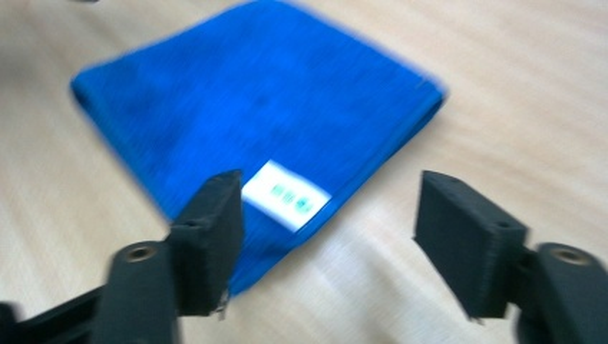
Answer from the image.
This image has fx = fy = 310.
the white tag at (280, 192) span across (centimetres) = 2.3
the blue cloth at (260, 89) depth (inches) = 6.9
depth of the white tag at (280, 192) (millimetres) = 141
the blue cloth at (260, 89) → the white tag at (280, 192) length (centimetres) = 6.7
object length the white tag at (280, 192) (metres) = 0.034
